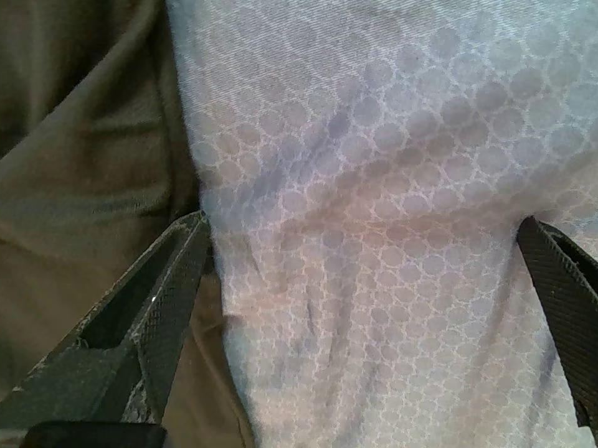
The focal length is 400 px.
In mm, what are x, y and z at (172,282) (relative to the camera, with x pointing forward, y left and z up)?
(91, 28, -13)

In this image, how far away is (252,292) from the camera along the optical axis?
0.490 feet

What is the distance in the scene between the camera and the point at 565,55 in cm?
8.3

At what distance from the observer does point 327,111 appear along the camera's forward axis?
0.348 ft

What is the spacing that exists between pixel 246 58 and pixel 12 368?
0.514ft

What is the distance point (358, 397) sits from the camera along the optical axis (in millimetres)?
171

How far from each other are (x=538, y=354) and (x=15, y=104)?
0.181m

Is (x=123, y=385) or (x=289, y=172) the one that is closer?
(x=123, y=385)

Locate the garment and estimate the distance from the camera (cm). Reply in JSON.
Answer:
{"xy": [45, 187], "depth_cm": 11.3}

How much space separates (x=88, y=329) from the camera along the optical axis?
0.075m

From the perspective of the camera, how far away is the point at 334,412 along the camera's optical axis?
181mm

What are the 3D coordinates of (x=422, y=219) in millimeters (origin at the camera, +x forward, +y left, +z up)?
(115, -36, 1)

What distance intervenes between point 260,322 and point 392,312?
0.171ft

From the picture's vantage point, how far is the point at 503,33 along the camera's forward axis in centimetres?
8.6

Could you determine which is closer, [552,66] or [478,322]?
[552,66]

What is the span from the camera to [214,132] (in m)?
0.119

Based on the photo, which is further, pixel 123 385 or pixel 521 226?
pixel 521 226

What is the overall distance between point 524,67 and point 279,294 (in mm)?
105
